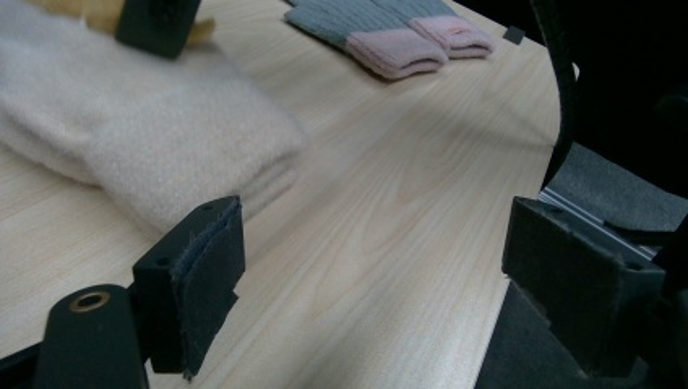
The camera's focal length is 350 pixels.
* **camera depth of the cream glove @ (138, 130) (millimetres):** 139
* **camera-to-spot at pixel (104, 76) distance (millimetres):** 143
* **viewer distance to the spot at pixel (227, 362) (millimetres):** 126
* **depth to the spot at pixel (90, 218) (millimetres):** 148
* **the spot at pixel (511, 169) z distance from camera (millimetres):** 241
